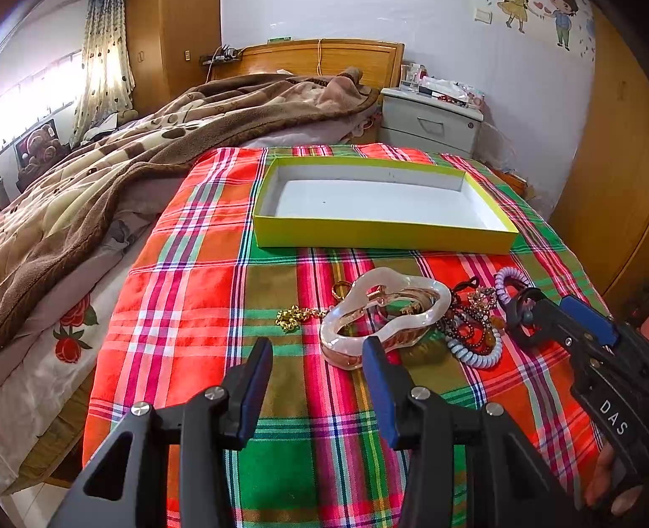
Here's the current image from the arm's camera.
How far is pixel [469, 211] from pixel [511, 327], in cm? 19 centimeters
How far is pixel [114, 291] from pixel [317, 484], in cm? 42 centimeters
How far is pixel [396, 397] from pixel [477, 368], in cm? 12 centimeters
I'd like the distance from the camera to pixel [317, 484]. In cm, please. 10 centimeters
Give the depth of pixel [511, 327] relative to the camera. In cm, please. 17 centimeters
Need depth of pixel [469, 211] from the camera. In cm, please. 31 centimeters
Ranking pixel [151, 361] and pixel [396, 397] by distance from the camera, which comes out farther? pixel [151, 361]
